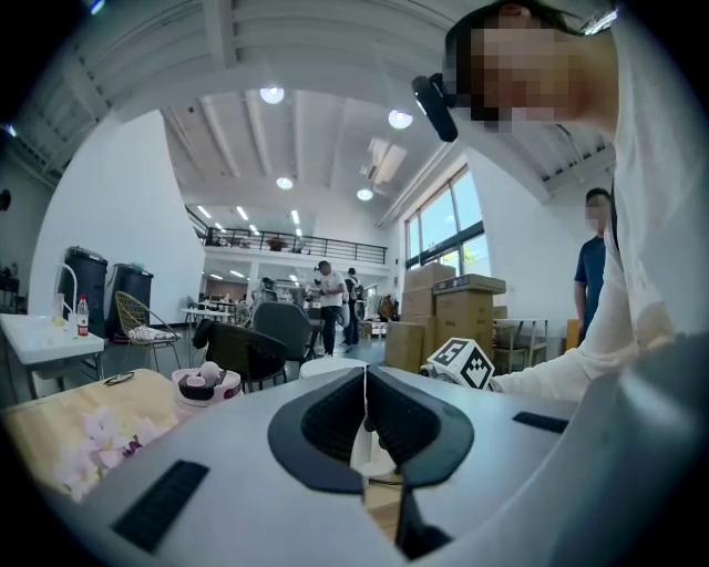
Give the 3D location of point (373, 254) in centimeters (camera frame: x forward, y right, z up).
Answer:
(648.2, 61.2, 115.1)

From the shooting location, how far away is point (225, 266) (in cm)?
544.6

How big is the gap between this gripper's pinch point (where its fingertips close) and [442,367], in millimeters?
178

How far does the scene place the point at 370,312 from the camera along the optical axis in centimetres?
652.9

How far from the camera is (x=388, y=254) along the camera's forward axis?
21.527 feet

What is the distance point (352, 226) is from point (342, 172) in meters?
2.015

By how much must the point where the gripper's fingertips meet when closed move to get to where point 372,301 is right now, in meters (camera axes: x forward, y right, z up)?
(6.383, 0.559, -0.667)

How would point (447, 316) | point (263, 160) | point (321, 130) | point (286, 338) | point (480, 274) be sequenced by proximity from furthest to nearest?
point (263, 160) > point (321, 130) > point (480, 274) > point (447, 316) > point (286, 338)

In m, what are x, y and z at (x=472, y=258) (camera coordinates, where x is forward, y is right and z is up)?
(3.146, 2.426, 0.530)

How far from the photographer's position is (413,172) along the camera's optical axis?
460.0cm

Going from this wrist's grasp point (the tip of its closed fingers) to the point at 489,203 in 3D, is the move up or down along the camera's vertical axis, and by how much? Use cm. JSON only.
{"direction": "up", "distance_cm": 150.7}

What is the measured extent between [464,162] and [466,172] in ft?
0.806

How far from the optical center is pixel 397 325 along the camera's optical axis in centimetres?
232.2

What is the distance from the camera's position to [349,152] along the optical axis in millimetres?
4389

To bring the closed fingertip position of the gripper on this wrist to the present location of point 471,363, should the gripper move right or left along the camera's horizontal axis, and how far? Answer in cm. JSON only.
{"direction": "right", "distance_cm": 14.9}

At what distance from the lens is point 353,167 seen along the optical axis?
194.90 inches

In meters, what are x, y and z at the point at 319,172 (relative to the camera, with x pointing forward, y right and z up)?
(5.321, -1.396, 4.025)

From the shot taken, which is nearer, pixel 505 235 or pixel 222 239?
pixel 505 235

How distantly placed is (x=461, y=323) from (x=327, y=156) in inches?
232.93

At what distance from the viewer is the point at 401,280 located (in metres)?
5.484

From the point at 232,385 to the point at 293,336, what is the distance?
106.7 cm

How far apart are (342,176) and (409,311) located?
5268 mm

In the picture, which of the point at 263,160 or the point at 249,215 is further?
the point at 249,215

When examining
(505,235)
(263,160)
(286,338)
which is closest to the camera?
(286,338)

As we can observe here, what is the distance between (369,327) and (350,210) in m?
4.420

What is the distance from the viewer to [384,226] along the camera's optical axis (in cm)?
657.1
